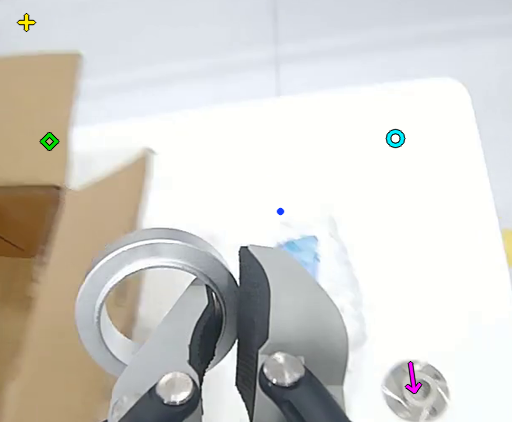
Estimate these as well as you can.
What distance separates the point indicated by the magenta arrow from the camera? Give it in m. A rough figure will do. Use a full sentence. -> From the lens, the point indicated by the magenta arrow is about 0.36 meters away.
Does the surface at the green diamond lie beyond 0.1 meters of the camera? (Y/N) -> Y
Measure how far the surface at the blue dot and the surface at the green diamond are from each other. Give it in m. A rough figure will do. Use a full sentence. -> As the crow flies, the surface at the blue dot to the surface at the green diamond is 0.24 meters.
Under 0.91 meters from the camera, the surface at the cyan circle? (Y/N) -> Y
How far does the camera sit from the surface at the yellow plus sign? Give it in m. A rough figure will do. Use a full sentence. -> The camera sees the surface at the yellow plus sign at a depth of 1.74 meters.
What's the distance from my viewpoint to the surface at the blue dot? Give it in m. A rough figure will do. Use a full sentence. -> From the lens, the surface at the blue dot is about 0.47 meters away.
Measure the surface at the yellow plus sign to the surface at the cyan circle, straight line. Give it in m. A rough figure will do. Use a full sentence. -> The segment joining the surface at the yellow plus sign and the surface at the cyan circle has a length of 1.83 meters.
